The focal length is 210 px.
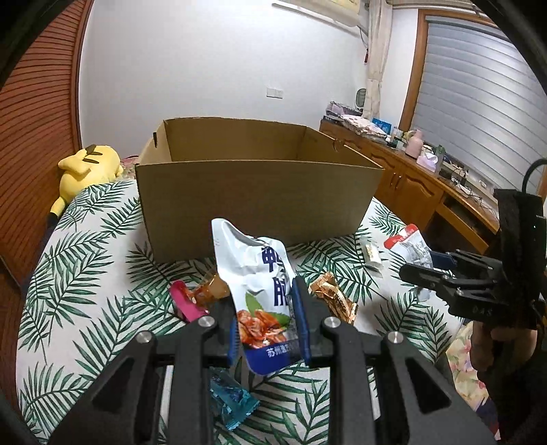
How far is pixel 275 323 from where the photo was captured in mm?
96

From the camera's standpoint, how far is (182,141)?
34.8 cm

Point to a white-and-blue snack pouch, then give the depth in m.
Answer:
(255, 274), 0.106 m

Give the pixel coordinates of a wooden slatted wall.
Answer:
(38, 113)

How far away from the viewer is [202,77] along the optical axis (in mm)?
1439

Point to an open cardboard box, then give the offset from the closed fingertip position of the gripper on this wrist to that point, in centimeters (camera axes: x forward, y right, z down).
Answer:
(256, 192), offset (7.8, -1.5, -7.0)

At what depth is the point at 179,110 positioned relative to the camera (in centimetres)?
156.2

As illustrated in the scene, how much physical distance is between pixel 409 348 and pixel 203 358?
0.253ft

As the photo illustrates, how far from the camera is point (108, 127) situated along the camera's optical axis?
1339 millimetres

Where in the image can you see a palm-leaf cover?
(85, 274)

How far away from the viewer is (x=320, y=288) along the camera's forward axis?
0.675 ft

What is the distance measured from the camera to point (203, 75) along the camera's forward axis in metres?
1.435

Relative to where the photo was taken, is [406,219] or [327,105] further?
[327,105]

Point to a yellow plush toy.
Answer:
(85,168)

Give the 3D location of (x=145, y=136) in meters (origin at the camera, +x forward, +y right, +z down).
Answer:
(1.573, -1.182, -0.854)

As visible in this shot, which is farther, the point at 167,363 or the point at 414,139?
the point at 414,139

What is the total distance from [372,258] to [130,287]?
31.1 cm

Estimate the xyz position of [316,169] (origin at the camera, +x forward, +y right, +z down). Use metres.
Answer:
(0.217, 0.047, -0.062)

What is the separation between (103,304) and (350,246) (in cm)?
33.8

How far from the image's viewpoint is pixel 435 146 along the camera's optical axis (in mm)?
1316

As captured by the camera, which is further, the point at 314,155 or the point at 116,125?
the point at 116,125

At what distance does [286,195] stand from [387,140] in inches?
70.71

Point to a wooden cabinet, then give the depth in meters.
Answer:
(420,181), 1.141 meters
